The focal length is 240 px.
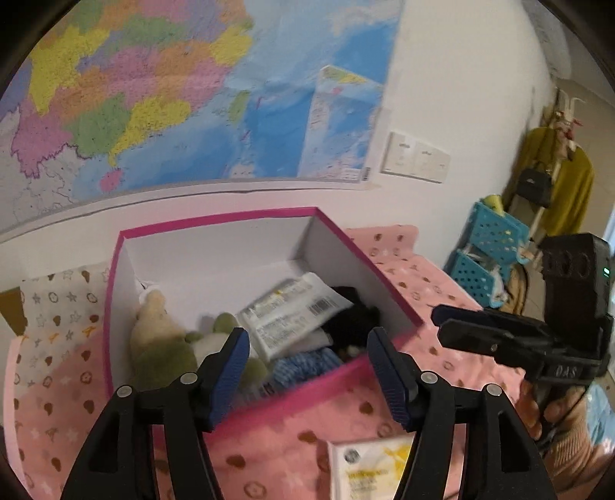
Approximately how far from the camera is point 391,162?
0.410 m

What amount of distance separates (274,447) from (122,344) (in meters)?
0.182

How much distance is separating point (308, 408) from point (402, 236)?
447 mm

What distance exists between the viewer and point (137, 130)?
0.189m

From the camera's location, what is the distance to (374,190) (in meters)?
0.443

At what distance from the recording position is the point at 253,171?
30.6 centimetres

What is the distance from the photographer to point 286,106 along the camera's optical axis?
0.264 meters

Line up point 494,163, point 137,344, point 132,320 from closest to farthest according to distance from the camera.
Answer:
point 137,344
point 132,320
point 494,163

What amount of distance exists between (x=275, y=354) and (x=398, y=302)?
15.0cm

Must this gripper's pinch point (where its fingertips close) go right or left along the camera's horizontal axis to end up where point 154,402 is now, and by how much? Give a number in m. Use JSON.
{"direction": "left", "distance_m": 0.051}

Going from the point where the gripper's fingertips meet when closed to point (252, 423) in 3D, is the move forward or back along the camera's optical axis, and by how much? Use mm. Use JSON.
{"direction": "forward", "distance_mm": 43}

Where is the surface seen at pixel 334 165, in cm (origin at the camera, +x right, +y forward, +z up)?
(4.2, 36.5, 17.5)

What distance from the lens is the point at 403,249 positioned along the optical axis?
557 millimetres

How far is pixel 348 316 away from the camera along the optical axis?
27.1cm

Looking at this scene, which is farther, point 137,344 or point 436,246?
point 436,246

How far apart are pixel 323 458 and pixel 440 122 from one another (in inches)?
24.90

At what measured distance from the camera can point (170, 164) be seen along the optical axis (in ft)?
0.790

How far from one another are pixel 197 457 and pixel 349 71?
1.372 ft

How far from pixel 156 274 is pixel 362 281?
0.291m

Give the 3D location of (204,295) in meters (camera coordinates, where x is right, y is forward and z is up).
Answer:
(-0.151, 0.319, -0.036)

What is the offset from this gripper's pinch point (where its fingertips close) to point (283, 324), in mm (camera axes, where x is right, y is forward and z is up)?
(-29, 145, -29)

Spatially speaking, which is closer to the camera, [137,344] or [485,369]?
[137,344]

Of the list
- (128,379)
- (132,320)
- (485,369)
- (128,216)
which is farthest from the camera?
(485,369)

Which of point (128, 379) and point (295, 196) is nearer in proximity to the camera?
point (128, 379)

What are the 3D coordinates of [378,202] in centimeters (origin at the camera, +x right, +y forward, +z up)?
(14.6, 46.9, 14.4)

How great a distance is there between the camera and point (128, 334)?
19.7 centimetres

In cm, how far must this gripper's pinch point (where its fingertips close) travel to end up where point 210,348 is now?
11.7
